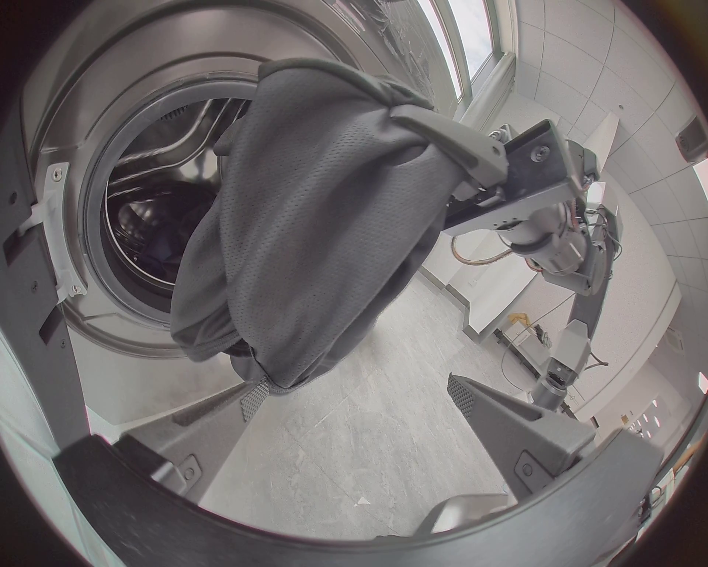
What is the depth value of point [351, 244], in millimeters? approx. 79 mm
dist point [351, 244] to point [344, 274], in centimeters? approx. 1.3 cm
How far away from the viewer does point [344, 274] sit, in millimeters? approx. 80 mm
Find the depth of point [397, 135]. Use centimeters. approx. 7.6 cm
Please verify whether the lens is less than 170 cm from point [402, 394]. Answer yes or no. yes
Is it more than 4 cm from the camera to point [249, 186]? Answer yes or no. yes
